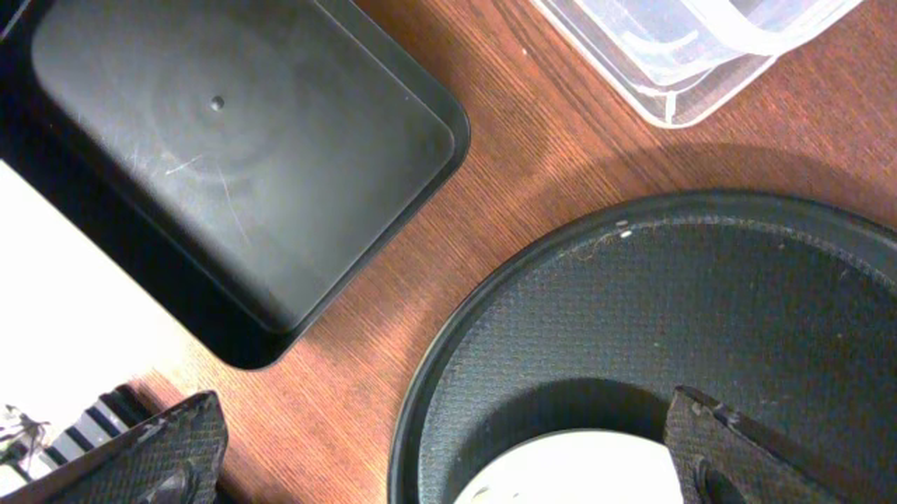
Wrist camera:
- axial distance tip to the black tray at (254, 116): 20.7 centimeters.
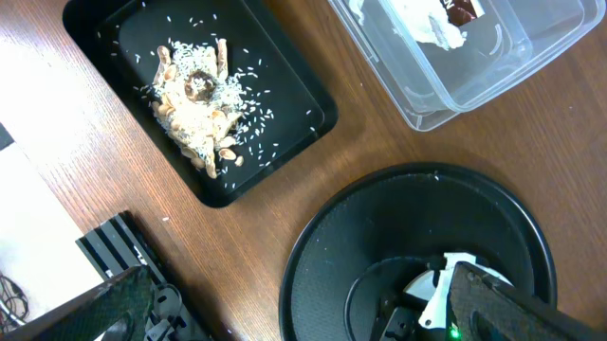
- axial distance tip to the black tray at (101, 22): 32.5 centimeters.
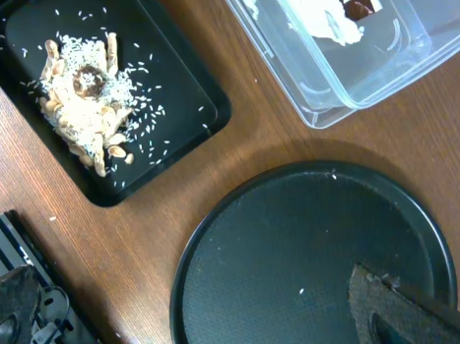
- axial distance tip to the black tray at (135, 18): 34.1 centimeters.
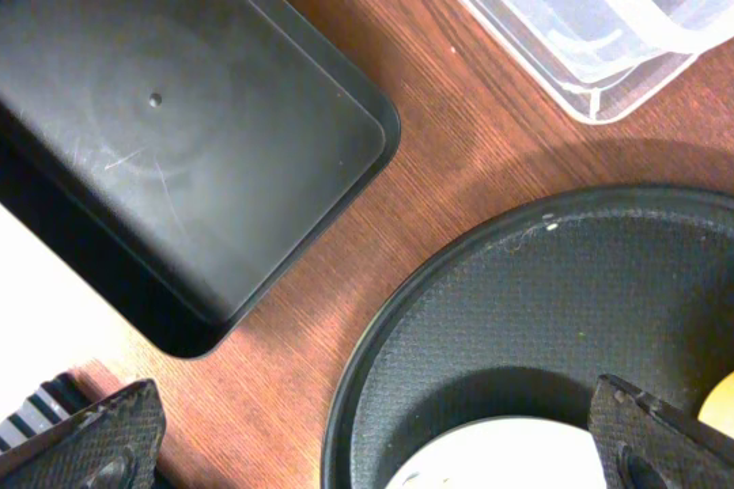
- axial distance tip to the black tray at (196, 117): 20.6 centimeters.
